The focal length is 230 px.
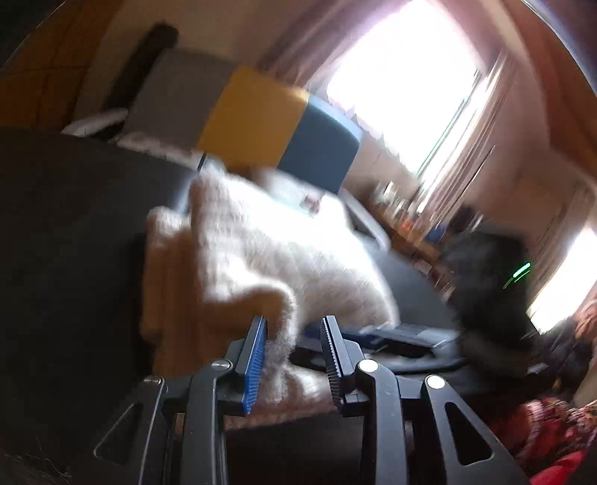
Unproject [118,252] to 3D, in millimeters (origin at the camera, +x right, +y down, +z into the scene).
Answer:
(-157, -7, 162)

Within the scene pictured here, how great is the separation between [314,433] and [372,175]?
1641 millimetres

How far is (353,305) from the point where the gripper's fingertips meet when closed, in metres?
0.09

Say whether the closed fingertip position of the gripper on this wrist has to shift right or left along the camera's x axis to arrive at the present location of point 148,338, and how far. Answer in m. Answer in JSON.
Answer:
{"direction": "left", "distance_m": 0.101}

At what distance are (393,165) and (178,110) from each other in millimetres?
1452

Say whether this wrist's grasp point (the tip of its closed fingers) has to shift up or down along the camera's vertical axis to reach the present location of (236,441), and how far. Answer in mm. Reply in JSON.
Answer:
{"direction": "down", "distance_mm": 80}

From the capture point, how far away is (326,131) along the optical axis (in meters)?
0.99

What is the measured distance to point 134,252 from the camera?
17.3cm

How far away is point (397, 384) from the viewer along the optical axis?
0.06 meters

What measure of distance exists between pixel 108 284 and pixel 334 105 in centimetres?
146.9

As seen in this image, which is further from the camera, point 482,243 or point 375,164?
point 375,164

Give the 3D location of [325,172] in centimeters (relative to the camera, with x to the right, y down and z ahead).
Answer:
(15.7, -44.3, 109.1)

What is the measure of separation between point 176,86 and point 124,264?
93.4 cm

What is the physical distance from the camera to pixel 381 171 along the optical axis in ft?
4.93

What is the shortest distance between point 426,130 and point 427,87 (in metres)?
0.38

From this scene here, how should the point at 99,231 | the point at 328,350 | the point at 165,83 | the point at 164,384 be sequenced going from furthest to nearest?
the point at 165,83, the point at 99,231, the point at 328,350, the point at 164,384

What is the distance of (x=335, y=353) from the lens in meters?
0.09

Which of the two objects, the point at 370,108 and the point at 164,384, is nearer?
the point at 164,384

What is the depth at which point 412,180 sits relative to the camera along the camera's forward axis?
5.333ft

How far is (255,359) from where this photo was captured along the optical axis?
0.09m

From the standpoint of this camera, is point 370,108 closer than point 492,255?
No

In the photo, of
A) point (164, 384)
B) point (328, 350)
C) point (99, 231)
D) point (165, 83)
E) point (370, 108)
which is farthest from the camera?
point (370, 108)

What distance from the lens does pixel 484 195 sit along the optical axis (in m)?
1.84

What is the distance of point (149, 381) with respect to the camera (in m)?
0.06

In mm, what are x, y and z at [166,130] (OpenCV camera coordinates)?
(-530, -538, 731)

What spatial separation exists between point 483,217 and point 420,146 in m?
1.40

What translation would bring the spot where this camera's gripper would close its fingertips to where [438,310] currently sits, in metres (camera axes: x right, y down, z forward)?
(0.387, 0.100, 0.392)
